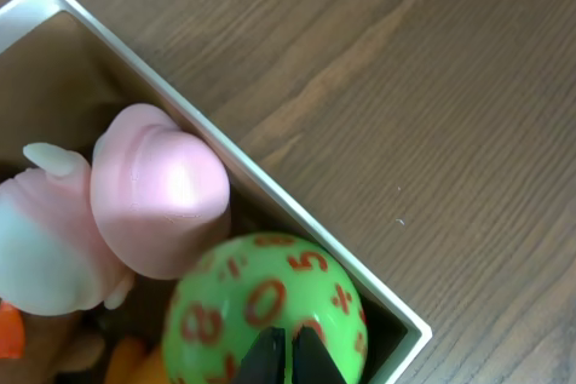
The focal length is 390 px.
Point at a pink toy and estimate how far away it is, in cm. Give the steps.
Position in the image: (160, 189)
Opposite edges: (105, 241), (204, 143)
Span in pixels = √((204 − 105)² + (241 − 143)²) = 139 px
Physical span ≈ 4.7 cm
Depth = focal length × physical span ÷ span in pixels = 390 × 4.7 ÷ 139 = 13.2 cm
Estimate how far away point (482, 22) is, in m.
0.262
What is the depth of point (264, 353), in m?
0.080
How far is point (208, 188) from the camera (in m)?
0.139
